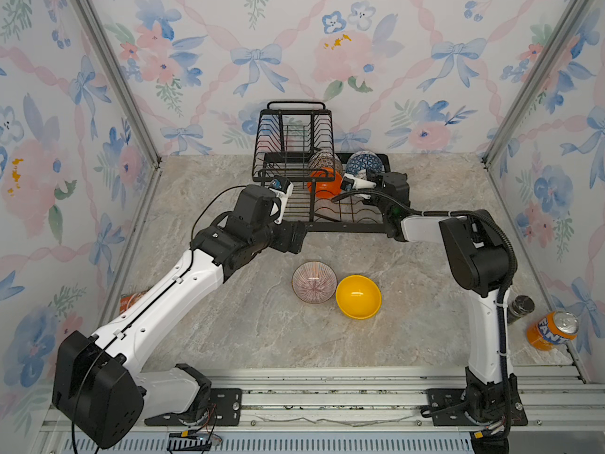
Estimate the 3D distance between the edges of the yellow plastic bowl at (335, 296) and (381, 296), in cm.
11.5
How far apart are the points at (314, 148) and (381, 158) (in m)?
0.22
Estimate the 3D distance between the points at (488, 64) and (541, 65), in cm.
13.5
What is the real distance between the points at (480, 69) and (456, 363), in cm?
79.4
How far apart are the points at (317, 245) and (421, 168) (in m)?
0.49
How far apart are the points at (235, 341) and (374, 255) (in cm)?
43.4
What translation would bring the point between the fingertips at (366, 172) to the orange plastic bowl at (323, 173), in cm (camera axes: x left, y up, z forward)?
14.4, -1.7, -22.3
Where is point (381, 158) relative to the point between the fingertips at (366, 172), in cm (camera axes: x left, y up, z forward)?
-5.9, 4.8, 5.3
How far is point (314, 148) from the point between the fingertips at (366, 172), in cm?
19.0
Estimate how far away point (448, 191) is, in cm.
114.2
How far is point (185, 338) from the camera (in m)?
0.85
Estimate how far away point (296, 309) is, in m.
0.89
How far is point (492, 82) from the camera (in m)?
1.04
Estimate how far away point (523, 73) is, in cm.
101.9
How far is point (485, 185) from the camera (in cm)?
116.3
